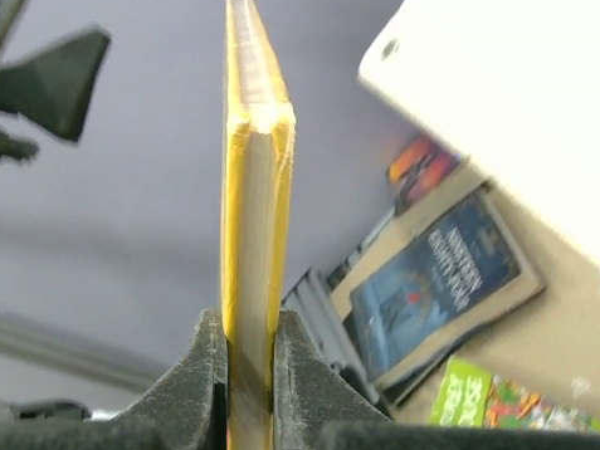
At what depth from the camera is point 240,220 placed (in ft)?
0.348

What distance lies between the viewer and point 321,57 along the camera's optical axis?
2.254 ft

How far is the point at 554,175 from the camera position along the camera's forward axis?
0.597 ft

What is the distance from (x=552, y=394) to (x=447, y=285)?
0.149 m

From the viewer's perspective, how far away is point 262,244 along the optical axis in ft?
0.354

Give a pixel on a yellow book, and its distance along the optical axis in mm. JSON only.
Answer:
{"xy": [257, 166], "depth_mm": 102}

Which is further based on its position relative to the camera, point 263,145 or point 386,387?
point 386,387

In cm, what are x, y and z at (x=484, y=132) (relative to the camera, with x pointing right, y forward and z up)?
(6.9, 21.3, 3.4)

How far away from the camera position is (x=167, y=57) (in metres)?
0.630

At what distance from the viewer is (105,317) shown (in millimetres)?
796

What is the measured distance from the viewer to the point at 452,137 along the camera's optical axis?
0.227 m

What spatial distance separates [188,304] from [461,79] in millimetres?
667

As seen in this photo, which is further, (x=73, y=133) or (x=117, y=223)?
(x=117, y=223)

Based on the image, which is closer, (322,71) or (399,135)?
(322,71)

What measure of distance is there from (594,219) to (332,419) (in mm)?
123

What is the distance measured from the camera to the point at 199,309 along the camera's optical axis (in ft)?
2.761

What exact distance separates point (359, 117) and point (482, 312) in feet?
1.037

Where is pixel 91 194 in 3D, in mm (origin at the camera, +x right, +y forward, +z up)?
(-269, 688, 40)
